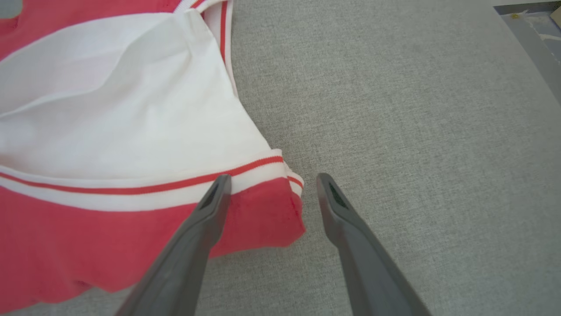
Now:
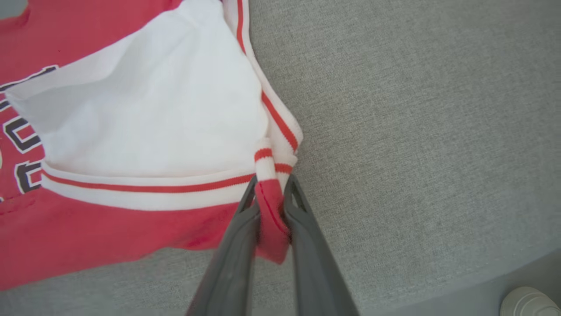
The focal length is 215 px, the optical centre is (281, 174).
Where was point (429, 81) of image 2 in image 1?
[452, 227]
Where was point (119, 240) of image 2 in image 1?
out of view
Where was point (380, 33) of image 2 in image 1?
[409, 168]
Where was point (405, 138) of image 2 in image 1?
[426, 288]
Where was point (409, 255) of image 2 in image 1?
out of view
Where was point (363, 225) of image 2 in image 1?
out of view
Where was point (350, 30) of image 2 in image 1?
[379, 161]
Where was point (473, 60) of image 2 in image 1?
[494, 207]
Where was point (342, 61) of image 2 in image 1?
[370, 195]
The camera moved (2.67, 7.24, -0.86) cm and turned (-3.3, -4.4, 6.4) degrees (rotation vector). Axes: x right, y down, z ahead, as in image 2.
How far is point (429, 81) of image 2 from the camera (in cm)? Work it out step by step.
Same point in image 1: (452, 227)
Lens distortion: small
With the camera's turn undone = (452, 227) rotated by (3.3, 4.4, -6.4) degrees = (483, 196)
Disparity in y = 196 − 81 = 115 px
Pixels from centre = 196 − 174 = 22 px
Depth = (focal length × move down − pixels from centre × move ahead) / disparity = (215 × 7.24 − 22 × (-0.86)) / 115 = (1556.6 − (-18.92)) / 115 = 1575.52 / 115 = 13.7 cm
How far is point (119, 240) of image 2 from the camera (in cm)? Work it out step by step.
Same point in image 1: out of view, so can't triangulate
Depth ≈ 13.4 cm
